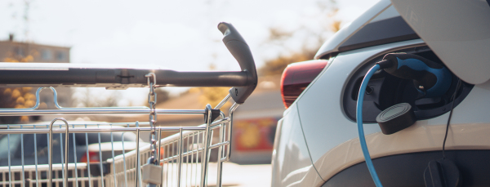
So how far away from us is the black rubber grip near column 242, row 60 in this picture? No need to be exact.
roughly 1.4 m
Estimate how far from the lens the metal chain near column 152, row 113 is. No need to be exact.
roughly 1.3 m
What's the distance between the black rubber grip near column 242, row 60 and the point at column 487, row 115? No need to be exact.
roughly 0.6 m
What's the range from the camera to the point at column 327, row 82? No need to be exact.
roughly 1.5 m
Quick one: depth of the point at column 457, row 2? No need to be exact.
roughly 1.2 m
